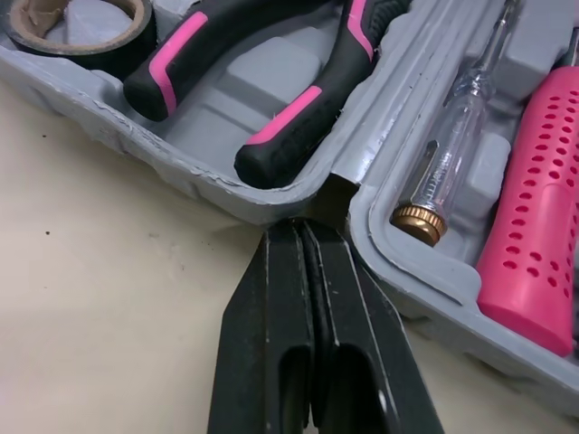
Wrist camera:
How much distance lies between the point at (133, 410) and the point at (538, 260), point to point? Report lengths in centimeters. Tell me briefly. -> Just about 10.3 cm.
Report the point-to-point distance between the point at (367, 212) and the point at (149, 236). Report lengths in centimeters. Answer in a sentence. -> The distance is about 6.2 cm.
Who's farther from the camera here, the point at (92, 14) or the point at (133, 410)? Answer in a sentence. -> The point at (92, 14) sits farther back.
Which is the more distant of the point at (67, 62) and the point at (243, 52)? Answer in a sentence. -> The point at (243, 52) is more distant.
